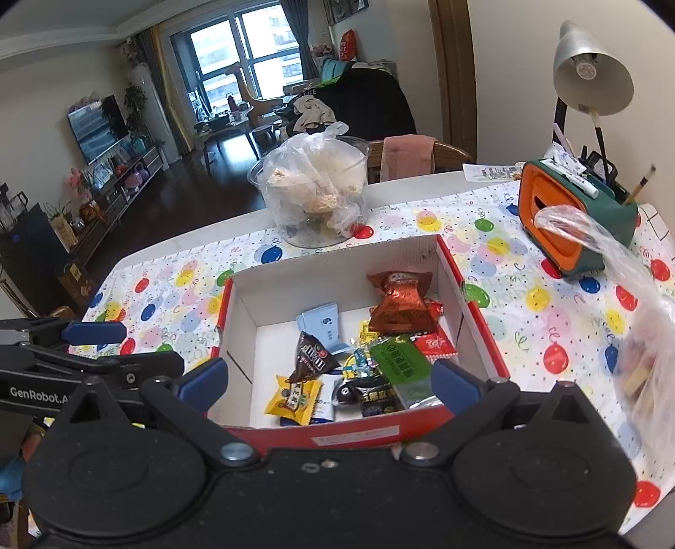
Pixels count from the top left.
Distance to point (421, 129) exceeds distance to point (274, 398) by how much, in cm? Tell me briefly.
Answer: Estimated 167.5 cm.
quick q: point (390, 84) under 240 cm from the cam?
Answer: yep
Taking point (597, 284) as the closer one, how much farther is point (107, 76), in cm? Tell me briefly.
Answer: 234.1 cm, approximately.
